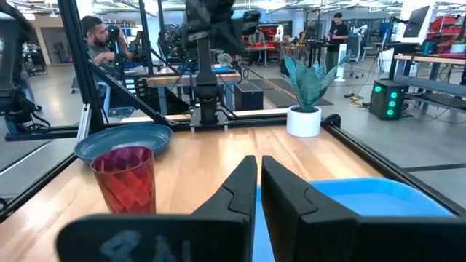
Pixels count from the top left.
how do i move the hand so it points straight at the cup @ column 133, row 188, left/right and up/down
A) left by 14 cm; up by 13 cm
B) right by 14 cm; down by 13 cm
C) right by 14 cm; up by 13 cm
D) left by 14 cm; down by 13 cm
D
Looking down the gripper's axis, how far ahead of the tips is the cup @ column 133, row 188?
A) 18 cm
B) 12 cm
A
